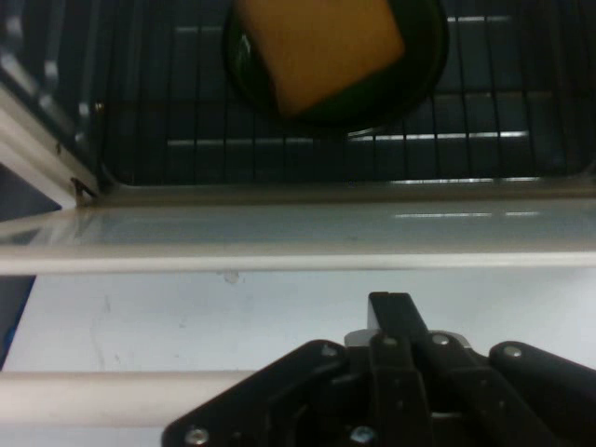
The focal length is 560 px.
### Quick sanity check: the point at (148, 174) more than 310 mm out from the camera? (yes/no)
yes

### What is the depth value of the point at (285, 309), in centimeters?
The depth is 45.4 cm.

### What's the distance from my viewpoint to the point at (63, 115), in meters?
Somewhere near 0.382 m.

